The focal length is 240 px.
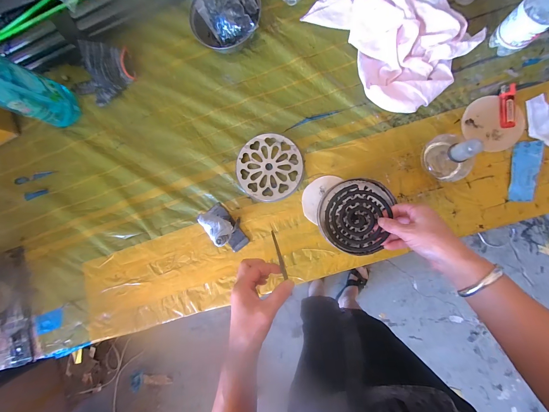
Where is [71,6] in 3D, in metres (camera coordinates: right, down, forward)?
(-0.407, -0.399, 0.474)

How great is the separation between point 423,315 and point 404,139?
1047 mm

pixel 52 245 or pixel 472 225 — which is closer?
pixel 472 225

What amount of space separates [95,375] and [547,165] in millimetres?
1843

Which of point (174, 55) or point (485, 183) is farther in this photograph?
point (174, 55)

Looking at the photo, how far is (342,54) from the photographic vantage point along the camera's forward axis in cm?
49.5

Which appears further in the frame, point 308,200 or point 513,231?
point 513,231

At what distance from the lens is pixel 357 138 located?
48.7cm

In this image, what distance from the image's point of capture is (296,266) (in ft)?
1.598

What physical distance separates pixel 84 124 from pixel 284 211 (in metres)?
0.519

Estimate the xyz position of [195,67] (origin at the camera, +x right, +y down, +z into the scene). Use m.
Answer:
(-0.175, -0.307, 0.524)

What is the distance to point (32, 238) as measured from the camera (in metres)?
0.555

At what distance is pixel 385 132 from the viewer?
480 millimetres

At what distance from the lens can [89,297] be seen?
0.534 m

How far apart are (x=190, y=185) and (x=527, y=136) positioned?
0.667 metres

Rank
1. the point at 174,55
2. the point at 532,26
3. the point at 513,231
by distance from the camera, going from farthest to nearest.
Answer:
1. the point at 513,231
2. the point at 174,55
3. the point at 532,26

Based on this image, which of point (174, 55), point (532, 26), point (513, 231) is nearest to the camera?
point (532, 26)

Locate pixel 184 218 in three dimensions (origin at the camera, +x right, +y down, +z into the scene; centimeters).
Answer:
(-20.0, 2.9, 52.4)

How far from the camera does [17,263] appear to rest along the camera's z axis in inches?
21.90

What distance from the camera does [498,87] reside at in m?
0.451

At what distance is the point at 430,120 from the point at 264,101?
1.113ft

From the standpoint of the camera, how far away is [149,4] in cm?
52.2

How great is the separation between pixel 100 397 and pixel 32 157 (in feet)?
4.587
